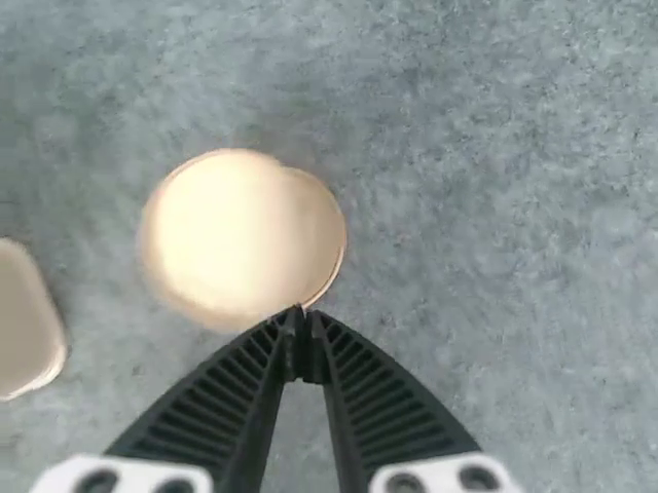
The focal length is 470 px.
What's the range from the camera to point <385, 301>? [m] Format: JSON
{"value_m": 0.228}
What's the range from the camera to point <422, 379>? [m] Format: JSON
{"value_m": 0.228}
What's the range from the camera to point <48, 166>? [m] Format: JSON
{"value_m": 0.228}
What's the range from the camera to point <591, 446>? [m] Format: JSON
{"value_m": 0.226}
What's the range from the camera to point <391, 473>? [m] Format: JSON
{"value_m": 0.075}
